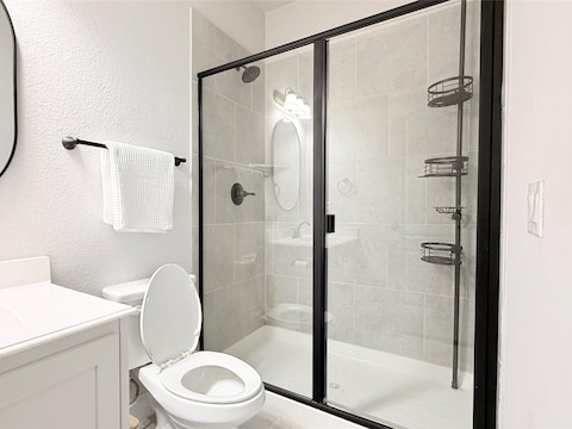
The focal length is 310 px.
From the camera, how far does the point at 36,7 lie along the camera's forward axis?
3.45 feet

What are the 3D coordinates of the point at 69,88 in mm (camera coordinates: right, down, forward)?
(-878, -509, 1169)

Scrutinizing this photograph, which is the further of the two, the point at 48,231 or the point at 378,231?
the point at 378,231

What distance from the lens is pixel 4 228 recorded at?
98cm

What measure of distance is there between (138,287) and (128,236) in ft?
0.85

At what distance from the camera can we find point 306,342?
6.40ft

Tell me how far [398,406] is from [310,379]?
46cm

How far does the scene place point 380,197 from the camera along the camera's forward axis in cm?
192

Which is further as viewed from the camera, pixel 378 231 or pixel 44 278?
pixel 378 231

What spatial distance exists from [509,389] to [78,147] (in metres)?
1.77

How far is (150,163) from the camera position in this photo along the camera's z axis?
139cm

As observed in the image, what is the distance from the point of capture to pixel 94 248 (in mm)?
1276

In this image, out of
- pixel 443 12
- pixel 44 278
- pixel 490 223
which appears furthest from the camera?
pixel 443 12

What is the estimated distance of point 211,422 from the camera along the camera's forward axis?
1095 mm

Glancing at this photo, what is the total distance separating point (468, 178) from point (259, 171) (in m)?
1.16

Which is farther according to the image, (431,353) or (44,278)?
(431,353)

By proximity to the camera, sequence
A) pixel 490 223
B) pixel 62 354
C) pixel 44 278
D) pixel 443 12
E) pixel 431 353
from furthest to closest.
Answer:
pixel 431 353, pixel 443 12, pixel 490 223, pixel 44 278, pixel 62 354

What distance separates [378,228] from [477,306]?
724mm

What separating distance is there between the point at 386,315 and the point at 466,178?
927 mm

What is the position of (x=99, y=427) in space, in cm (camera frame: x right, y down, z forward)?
(-47, 53, 73)

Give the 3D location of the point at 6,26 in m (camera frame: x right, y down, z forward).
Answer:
(-0.97, -0.65, 0.97)

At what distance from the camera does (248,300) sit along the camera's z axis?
2137 millimetres

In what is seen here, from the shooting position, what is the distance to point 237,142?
79.2 inches
